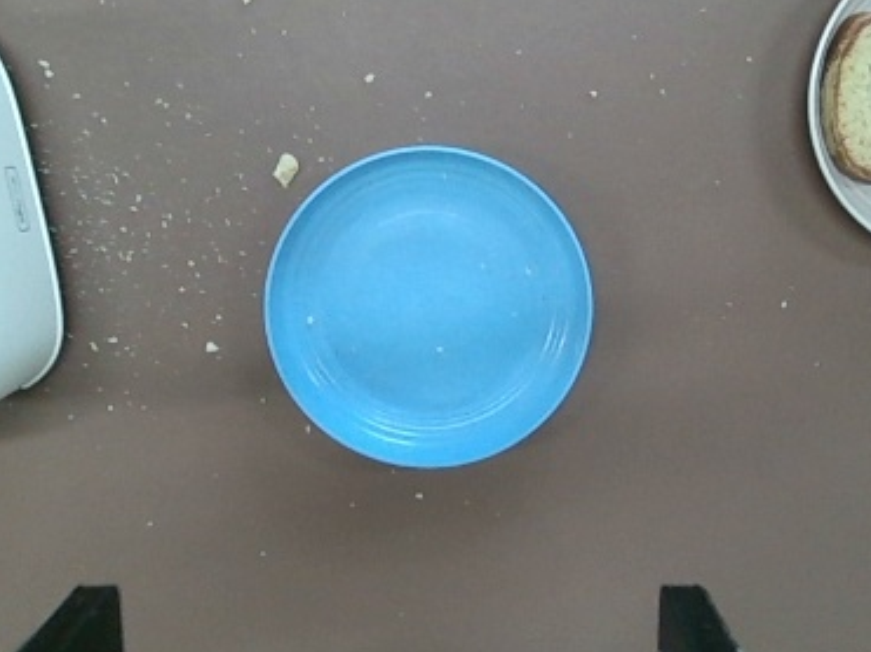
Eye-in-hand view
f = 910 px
the blue plate width across - 20 cm
the blue plate camera range - 57 cm
